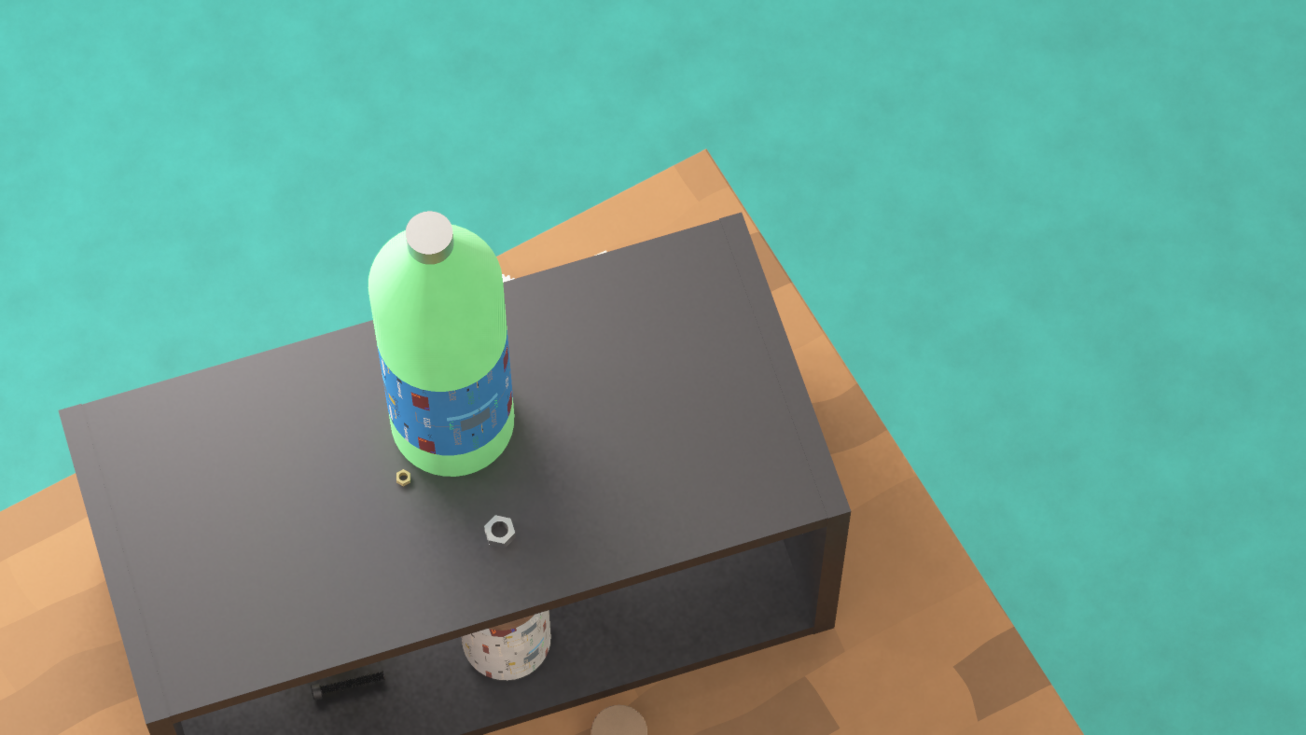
At what distance from the camera does the bottle near (443,346) appear?
A. 1226cm B. 415cm C. 714cm D. 242cm
D
What's the depth to the nut near (500,540)?
A. 150cm B. 87cm C. 449cm D. 260cm
D
Tell me the distance from the camera to the surface at (604,617).
A. 569cm B. 283cm C. 141cm
B
closest to cam between the surface at (1067,652) and the surface at (472,705)?
A. the surface at (1067,652) B. the surface at (472,705)
B
Between the surface at (391,4) and the surface at (782,591), which is nearer the lens?
A. the surface at (782,591) B. the surface at (391,4)
A
